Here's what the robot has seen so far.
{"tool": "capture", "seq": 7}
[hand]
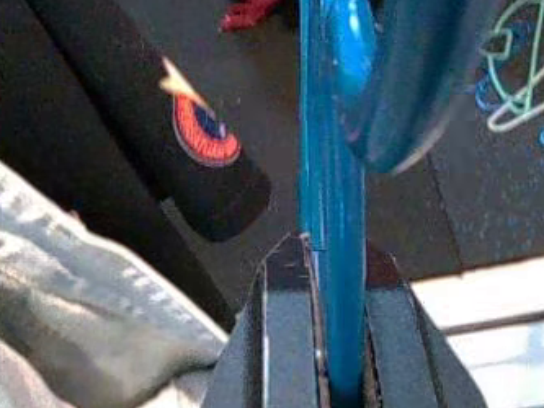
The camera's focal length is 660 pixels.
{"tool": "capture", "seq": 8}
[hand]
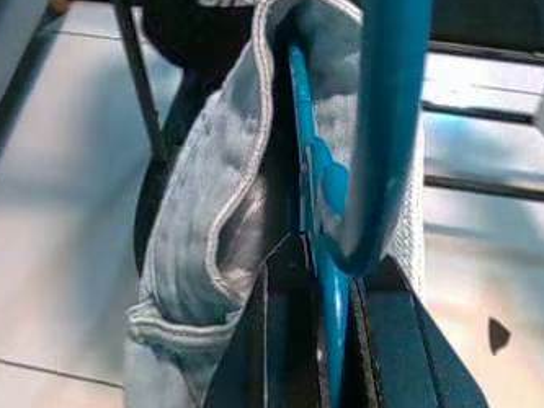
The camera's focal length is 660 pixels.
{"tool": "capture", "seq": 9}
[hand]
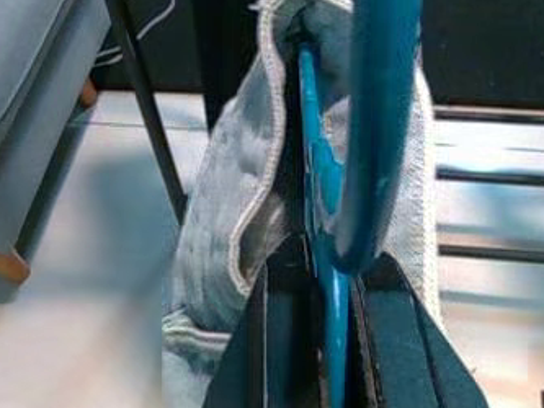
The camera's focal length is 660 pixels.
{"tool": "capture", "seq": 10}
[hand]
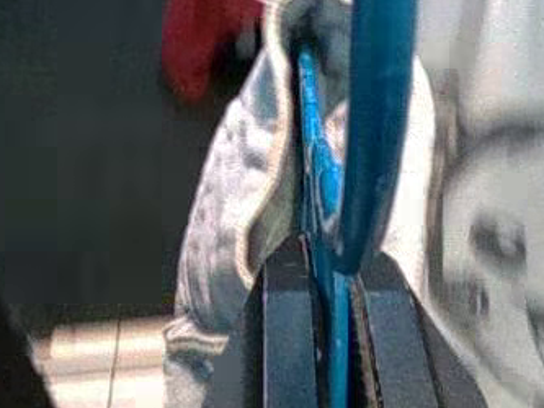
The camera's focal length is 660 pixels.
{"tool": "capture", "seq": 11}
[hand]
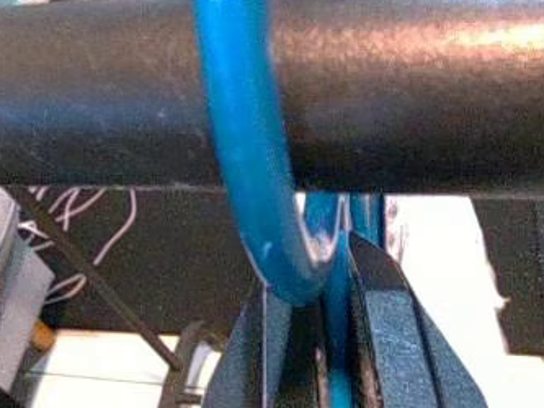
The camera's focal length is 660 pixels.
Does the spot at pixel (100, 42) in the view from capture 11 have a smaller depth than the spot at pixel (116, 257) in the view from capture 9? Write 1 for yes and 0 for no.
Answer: 1
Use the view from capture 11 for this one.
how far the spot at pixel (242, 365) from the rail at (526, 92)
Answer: 4 centimetres
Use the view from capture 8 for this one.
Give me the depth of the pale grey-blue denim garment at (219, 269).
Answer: 13 centimetres
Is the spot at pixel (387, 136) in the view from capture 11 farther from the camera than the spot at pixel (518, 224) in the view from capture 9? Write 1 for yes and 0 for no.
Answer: 0
